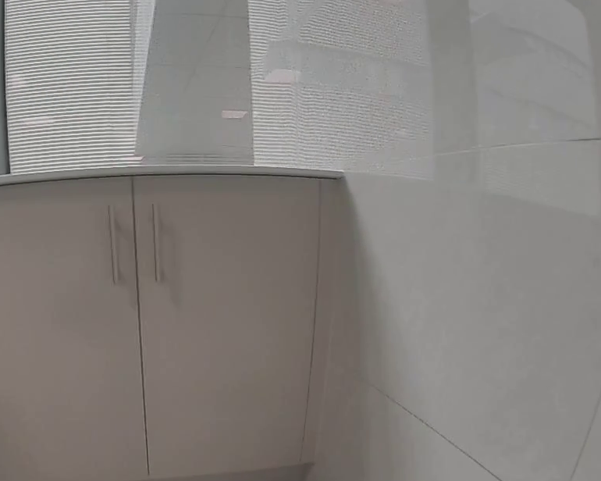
<question>Work out how far the spot at pixel (293, 392) is from the camera's viewpoint. Reply in plain English.</question>
<answer>The z-distance from the camera to the spot at pixel (293, 392) is 86.3 cm.</answer>
<question>Work out how far the spot at pixel (394, 108) is from the camera's viewpoint. Reply in plain English.</question>
<answer>The z-distance from the camera to the spot at pixel (394, 108) is 70.8 cm.</answer>
<question>Work out how far the spot at pixel (478, 347) is from the camera's viewpoint. Reply in plain English.</question>
<answer>The z-distance from the camera to the spot at pixel (478, 347) is 52.6 cm.</answer>
<question>Work out how far the spot at pixel (354, 379) is from the camera's viewpoint. Reply in plain English.</question>
<answer>The z-distance from the camera to the spot at pixel (354, 379) is 79.3 cm.</answer>
